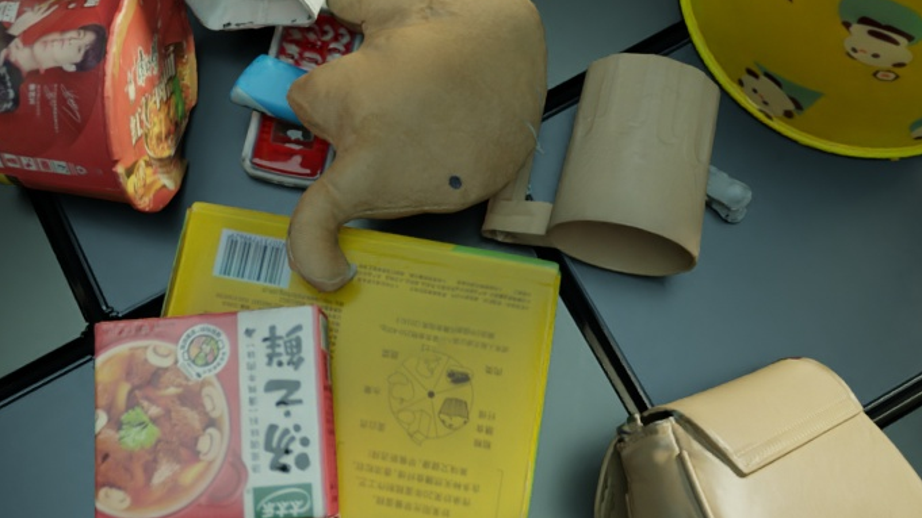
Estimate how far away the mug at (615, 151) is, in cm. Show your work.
Endpoints: (487, 204), (704, 204)
Real span ≈ 12.4 cm
Span in the image = 704 − 487 = 217 px
Focal length ≈ 1240 px
Depth = focal length × real span ÷ span in the image = 1240 × 12.4 ÷ 217 = 70.9 cm
